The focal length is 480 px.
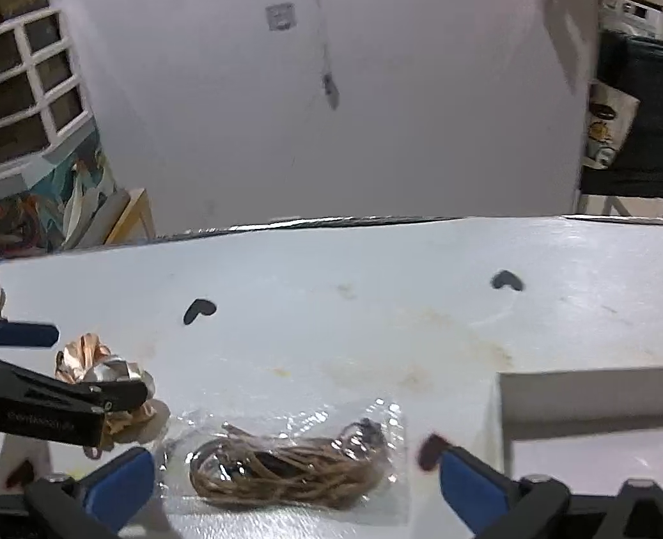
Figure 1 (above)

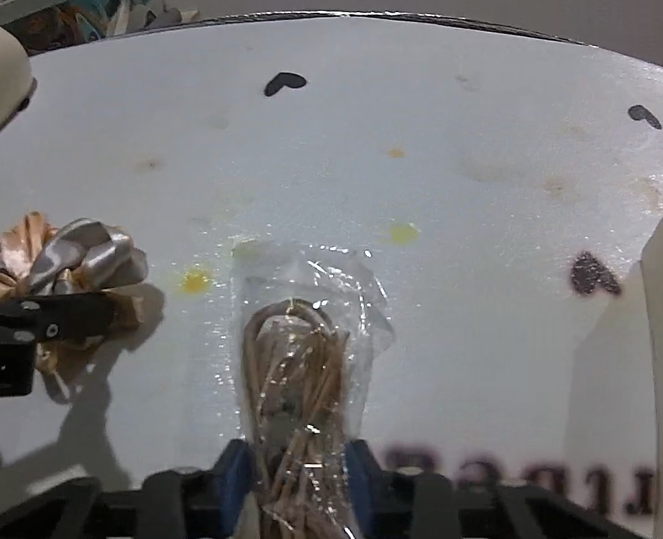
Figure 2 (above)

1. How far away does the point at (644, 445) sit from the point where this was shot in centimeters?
about 15.8 cm
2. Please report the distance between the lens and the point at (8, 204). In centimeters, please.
about 27.2 cm
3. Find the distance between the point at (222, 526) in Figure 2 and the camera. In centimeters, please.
about 8.5 cm
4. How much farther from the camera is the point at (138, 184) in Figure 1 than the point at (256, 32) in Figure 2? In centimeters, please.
76.6 cm
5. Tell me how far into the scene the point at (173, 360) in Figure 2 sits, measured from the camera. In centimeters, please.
about 19.5 cm
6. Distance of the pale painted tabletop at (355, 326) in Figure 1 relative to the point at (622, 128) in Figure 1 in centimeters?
about 104.9 cm
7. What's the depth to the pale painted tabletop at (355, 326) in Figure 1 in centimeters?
about 36.0 cm
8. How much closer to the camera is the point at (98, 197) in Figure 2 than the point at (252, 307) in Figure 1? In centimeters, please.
12.7 cm
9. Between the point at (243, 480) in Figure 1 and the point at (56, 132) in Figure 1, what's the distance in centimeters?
about 90.6 cm
